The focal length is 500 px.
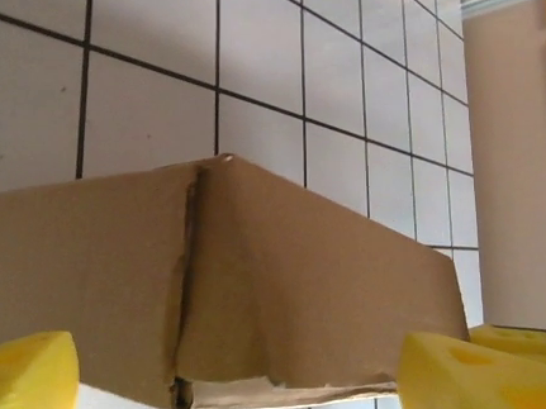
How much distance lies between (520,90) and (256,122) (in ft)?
1.701

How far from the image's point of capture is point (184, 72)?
315 mm

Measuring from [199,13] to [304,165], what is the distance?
146mm

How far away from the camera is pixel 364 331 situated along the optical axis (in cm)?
13.3

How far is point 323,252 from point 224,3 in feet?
0.902

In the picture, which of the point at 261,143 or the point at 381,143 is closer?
the point at 261,143

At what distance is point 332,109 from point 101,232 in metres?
0.347

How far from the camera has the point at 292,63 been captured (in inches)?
16.03

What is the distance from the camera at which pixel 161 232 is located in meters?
0.114

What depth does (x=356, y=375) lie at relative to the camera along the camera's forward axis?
0.124 meters

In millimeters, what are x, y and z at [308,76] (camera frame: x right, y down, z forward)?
(30, -109, 424)

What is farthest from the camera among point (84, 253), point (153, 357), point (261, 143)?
point (261, 143)

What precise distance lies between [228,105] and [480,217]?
52.0cm

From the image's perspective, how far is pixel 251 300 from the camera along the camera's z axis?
10.0cm

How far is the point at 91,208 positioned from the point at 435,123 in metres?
0.564

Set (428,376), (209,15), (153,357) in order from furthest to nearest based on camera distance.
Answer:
(209,15) > (153,357) > (428,376)

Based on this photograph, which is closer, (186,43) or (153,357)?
(153,357)

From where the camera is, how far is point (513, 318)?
70.8 centimetres

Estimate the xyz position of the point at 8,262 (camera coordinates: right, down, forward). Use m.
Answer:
(-0.087, 0.019, 0.158)

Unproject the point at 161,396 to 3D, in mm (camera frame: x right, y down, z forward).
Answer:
(-24, 41, 107)

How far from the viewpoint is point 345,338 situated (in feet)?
0.407

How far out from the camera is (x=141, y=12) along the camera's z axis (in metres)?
0.291
